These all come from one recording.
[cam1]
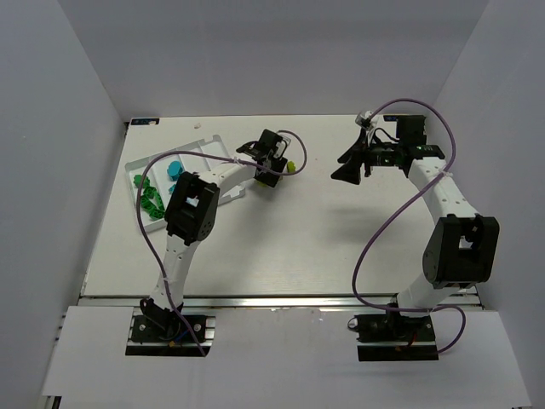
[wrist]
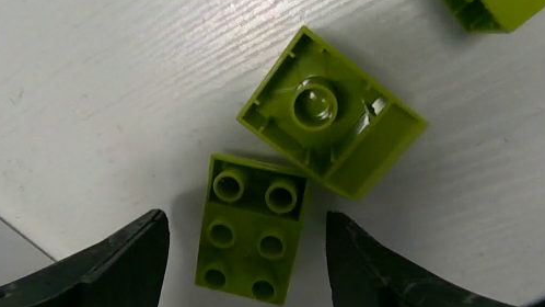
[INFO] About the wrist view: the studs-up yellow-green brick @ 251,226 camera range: 13.5 centimetres
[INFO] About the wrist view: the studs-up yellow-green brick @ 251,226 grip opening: 3.2 centimetres
